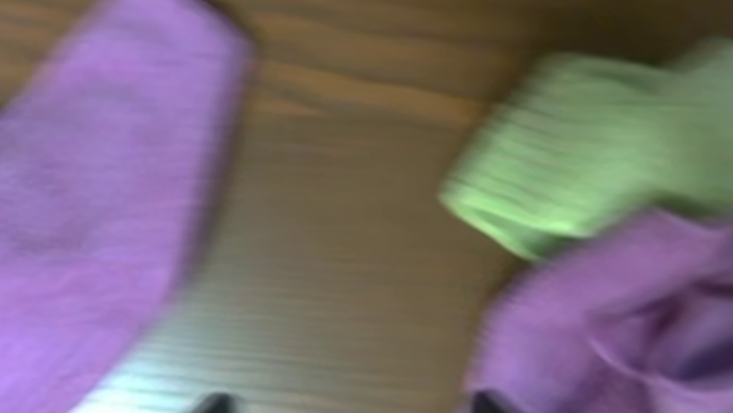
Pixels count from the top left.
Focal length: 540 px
Report the depth value at the surface at (x=375, y=408).
0.301 meters.
The surface at (x=107, y=24) closer than 0.45 meters to the lens? (Y/N)
Y.
Is the camera closer to the surface at (x=720, y=165) than to the surface at (x=520, y=340)? (Y/N)
Y.
how far is the surface at (x=407, y=115) from the surface at (x=387, y=317) in real life
0.111 meters.
Let me know whether the surface at (x=407, y=115) is farther from the camera than 0.2 meters. (Y/N)
Y.
Determine the distance from the surface at (x=482, y=4) to the surface at (x=520, y=340).
0.183 meters.
Along the viewing direction, how far away is the surface at (x=482, y=4)?
0.300 meters.
Could you check if the surface at (x=387, y=317) is closer to the camera than 0.1 meters? (Y/N)
N.
